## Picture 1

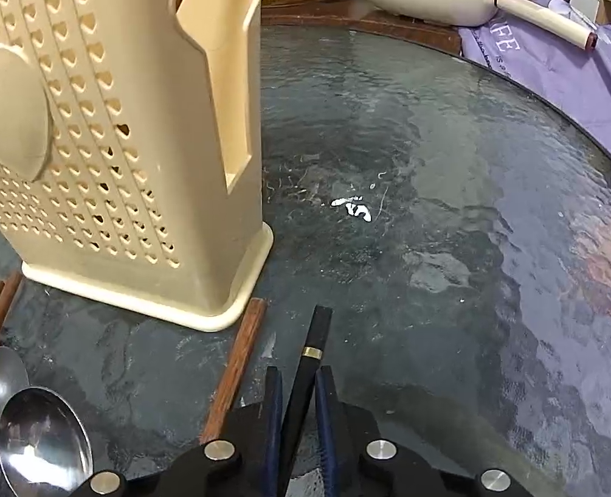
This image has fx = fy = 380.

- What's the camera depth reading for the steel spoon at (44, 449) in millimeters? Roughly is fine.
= 86
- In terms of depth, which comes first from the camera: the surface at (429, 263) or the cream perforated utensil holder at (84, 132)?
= cream perforated utensil holder at (84, 132)
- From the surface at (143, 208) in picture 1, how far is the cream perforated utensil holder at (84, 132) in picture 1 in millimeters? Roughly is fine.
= 29
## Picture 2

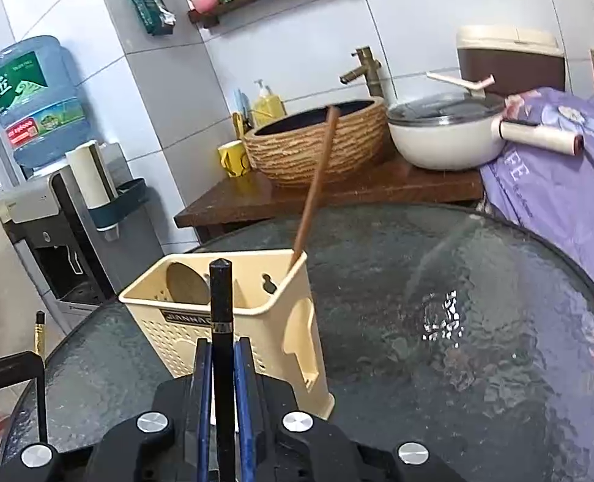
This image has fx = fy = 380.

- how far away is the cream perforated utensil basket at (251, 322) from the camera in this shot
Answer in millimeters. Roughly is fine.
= 223
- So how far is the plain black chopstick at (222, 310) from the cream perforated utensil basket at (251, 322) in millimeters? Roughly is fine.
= 112
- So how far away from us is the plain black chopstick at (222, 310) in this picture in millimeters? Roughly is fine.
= 115
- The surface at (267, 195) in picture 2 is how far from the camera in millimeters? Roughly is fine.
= 947
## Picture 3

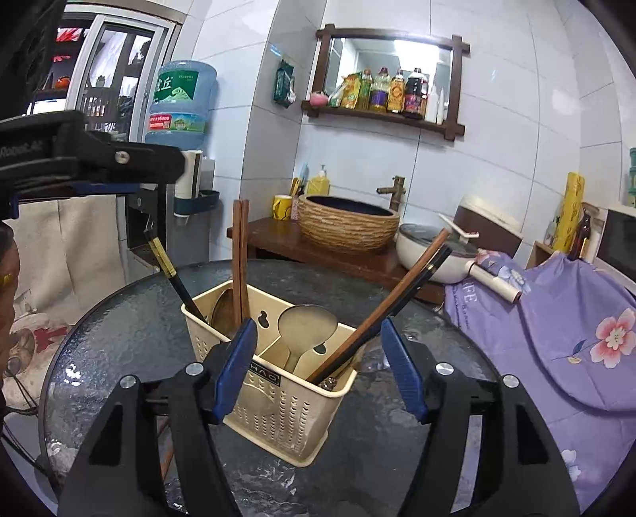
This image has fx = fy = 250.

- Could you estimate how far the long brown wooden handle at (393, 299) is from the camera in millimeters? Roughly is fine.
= 172
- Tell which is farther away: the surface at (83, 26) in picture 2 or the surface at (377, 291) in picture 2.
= surface at (83, 26) in picture 2
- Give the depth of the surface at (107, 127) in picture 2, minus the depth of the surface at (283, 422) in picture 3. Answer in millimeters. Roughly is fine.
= 848
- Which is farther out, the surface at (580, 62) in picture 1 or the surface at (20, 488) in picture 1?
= surface at (580, 62) in picture 1
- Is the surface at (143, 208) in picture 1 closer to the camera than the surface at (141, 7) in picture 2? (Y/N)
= Y
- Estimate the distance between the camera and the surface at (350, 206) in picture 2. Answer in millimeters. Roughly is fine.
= 741
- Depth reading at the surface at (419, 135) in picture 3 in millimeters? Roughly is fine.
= 936
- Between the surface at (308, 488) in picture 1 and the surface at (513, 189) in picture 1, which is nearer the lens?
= surface at (308, 488) in picture 1
